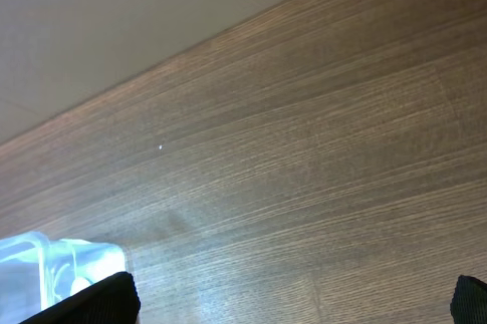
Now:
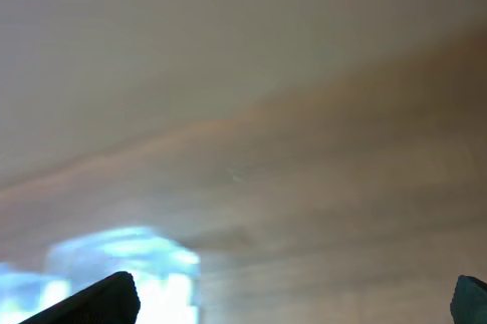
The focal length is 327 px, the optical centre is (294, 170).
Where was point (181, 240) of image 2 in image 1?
[104, 236]
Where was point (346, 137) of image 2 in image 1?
[285, 86]
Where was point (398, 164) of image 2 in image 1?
[349, 113]
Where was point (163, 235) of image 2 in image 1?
[81, 233]
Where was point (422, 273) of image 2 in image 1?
[384, 247]
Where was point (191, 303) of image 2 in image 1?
hidden
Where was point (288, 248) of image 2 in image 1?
[226, 231]
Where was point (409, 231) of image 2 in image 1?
[366, 197]
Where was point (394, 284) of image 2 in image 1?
[351, 263]
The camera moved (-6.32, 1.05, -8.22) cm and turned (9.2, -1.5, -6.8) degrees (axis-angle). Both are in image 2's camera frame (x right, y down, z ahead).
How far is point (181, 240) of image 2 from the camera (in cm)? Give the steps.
Match in image 1: (104, 236)
Lens distortion: small
With the camera's turn undone = (104, 236) rotated by (-9.2, 1.5, 6.8) degrees = (98, 268)
Parallax in x = 98 - 181 = -83 px
Pixels from centre = 98 - 294 = -196 px
Depth = (focal length · move right - pixels from centre · move ahead) / parallax = (327 · (-6.32) - (-196) · (-8.22)) / (-83) = (-2066.64 - 1611.12) / (-83) = -3677.76 / (-83) = 44.3 cm
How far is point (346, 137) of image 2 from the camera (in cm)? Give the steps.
Match in image 1: (285, 86)
Lens distortion: small
With the camera's turn undone = (285, 86) rotated by (-9.2, 1.5, 6.8) degrees = (300, 140)
Parallax in x = 300 - 346 = -46 px
Pixels from centre = 300 - 294 = 6 px
Depth = (focal length · move right - pixels from centre · move ahead) / parallax = (327 · (-6.32) - 6 · (-8.22)) / (-46) = (-2066.64 - (-49.32)) / (-46) = -2017.32 / (-46) = 43.9 cm
